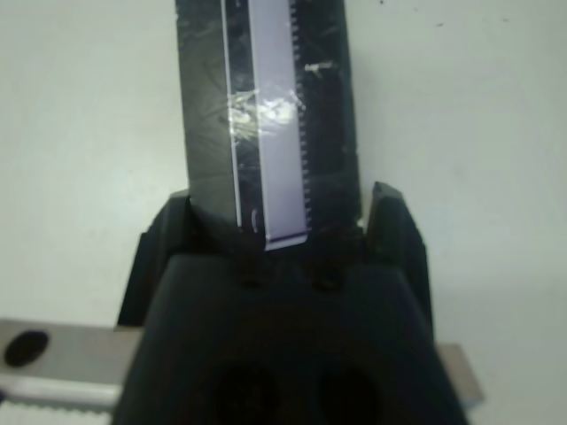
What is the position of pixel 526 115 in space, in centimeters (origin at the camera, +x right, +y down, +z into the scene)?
(11.9, -4.5, 11.7)

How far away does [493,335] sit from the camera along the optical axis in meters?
0.105

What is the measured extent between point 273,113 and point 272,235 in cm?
3.8

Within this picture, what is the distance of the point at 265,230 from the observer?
0.083m

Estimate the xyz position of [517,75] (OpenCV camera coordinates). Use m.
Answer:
(0.119, -0.066, 0.120)

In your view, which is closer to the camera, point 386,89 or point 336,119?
point 336,119

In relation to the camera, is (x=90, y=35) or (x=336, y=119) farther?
(x=90, y=35)

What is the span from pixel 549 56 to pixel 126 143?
0.209 m

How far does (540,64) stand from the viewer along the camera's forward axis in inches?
4.75

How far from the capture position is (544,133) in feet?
0.380

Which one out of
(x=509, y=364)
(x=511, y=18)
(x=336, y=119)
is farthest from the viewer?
(x=511, y=18)

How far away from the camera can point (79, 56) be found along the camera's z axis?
124mm

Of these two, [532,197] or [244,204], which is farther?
[532,197]

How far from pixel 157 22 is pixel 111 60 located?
0.095 feet

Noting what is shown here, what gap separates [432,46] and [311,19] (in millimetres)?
78

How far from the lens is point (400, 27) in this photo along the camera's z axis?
0.406 feet

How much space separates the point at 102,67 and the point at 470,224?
7.14 inches

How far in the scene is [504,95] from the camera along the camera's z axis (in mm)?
119

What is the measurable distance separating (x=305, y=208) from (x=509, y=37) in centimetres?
14.2

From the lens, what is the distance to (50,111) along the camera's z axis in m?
0.121

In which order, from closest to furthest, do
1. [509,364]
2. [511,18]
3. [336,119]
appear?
1. [336,119]
2. [509,364]
3. [511,18]

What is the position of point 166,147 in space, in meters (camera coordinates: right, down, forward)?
(-0.045, -0.030, 0.118)

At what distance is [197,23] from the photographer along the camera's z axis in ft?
0.278
